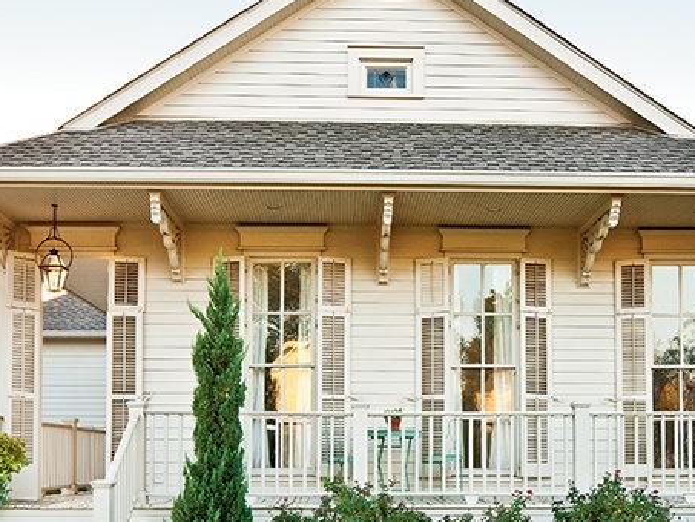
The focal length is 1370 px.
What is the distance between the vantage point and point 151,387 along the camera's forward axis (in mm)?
13810

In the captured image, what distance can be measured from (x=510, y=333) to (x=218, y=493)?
13.1 ft

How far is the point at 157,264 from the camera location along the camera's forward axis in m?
13.9

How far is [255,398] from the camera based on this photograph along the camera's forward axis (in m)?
13.7

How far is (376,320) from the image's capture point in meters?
13.8

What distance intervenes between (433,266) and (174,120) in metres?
3.14

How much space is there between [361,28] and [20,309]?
4.59 metres

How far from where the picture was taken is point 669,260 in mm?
13896

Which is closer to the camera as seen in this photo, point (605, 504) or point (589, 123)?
point (605, 504)

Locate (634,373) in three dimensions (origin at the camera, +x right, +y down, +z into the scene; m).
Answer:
(2.91, 1.15, 13.77)

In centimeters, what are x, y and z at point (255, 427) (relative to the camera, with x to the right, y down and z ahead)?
(-91, 164, 1356)

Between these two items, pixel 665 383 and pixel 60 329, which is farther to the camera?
pixel 60 329

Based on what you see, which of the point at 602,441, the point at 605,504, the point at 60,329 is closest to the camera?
the point at 605,504

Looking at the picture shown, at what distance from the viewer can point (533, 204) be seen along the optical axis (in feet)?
42.6

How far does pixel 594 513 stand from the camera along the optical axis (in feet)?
37.2

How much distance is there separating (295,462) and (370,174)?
9.77 feet

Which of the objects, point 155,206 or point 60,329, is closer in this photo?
point 155,206

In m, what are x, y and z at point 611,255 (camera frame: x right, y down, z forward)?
(2.71, -0.05, 13.91)

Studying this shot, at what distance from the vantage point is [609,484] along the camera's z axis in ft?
37.6

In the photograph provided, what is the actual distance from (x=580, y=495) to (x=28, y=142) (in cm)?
625

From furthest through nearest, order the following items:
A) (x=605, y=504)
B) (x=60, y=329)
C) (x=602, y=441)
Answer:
(x=60, y=329)
(x=602, y=441)
(x=605, y=504)

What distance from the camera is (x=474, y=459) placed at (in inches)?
533

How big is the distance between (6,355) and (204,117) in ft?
10.4
